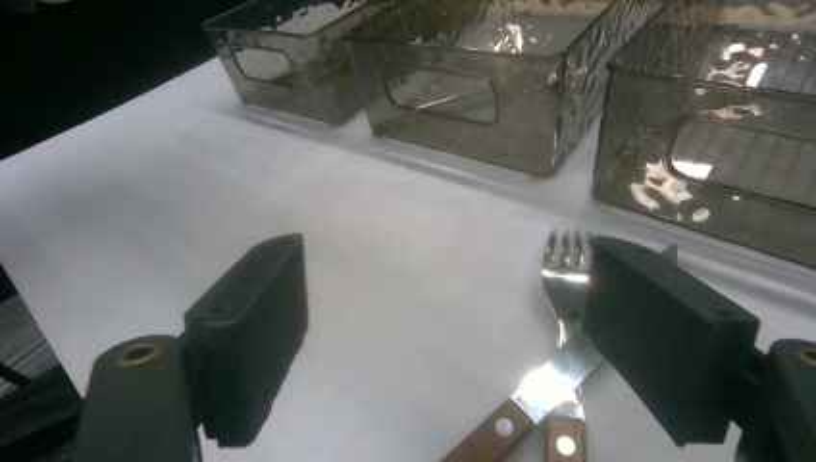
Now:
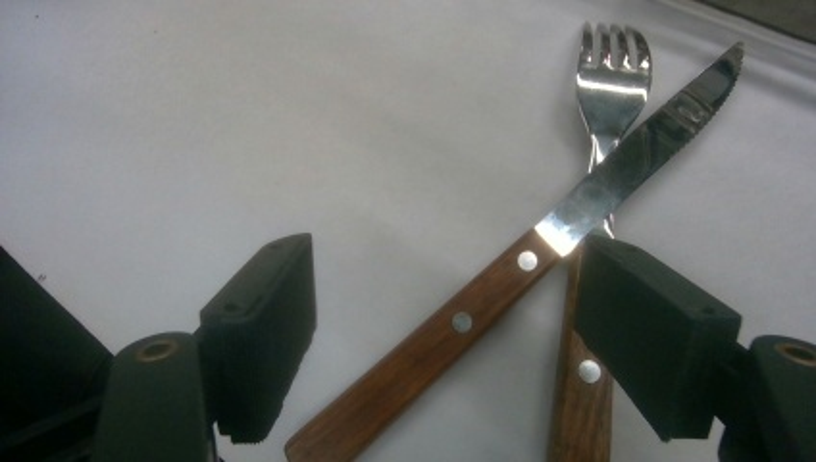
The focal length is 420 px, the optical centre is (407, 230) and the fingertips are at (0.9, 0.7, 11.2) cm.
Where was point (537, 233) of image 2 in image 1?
[514, 402]
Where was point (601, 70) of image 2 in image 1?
[562, 266]
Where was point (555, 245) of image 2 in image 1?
[529, 412]
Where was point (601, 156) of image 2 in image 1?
[567, 337]
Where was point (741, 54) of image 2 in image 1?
[676, 251]
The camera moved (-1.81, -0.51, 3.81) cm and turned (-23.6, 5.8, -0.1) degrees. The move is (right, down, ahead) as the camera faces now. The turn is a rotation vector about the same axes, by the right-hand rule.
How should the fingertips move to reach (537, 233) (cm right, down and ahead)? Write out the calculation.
Same point in image 1: (514, 402)
Lens distortion: small
Without the rotation = (514, 402) rotated by (23.6, -5.8, 0.1) degrees = (463, 219)
Parallax in x = 463 - 537 = -74 px
Pixels from centre = 463 - 407 = 56 px
Depth = (focal length * move right - pixels from centre * move ahead) / parallax = (420 * (-1.81) - 56 * 3.81) / (-74) = (-760.2 - 213.36) / (-74) = -973.56 / (-74) = 13.2 cm
Right of the camera = (x - centre x) * depth / focal length = (537 - 407) * 13.2 / 420 = 4.1 cm
Down from the camera = (y - centre y) * depth / focal length = (233 - 230) * 13.2 / 420 = 0.1 cm
From the fingertips = (right, down, depth) - fingertips = (4.1, 0.1, 13.2) - (0.9, 0.7, 11.2) = (3.2, -0.6, 2.0) cm
Between the fingers? no
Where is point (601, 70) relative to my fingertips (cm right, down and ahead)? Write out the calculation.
Same point in image 1: (562, 266)
Lens distortion: small
Without the rotation = (562, 266) rotated by (23.6, -5.8, 0.1) degrees = (521, 90)
Parallax in x = 521 - 601 = -80 px
Pixels from centre = 521 - 407 = 114 px
Depth = (focal length * move right - pixels from centre * move ahead) / parallax = (420 * (-1.81) - 114 * 3.81) / (-80) = (-760.2 - 434.34) / (-80) = -1194.54 / (-80) = 14.9 cm
Right of the camera = (x - centre x) * depth / focal length = (601 - 407) * 14.9 / 420 = 6.9 cm
Down from the camera = (y - centre y) * depth / focal length = (70 - 230) * 14.9 / 420 = -5.7 cm
From the fingertips = (right, down, depth) - fingertips = (6.9, -5.7, 14.9) - (0.9, 0.7, 11.2) = (6.0, -6.4, 3.7) cm
Between the fingers? no
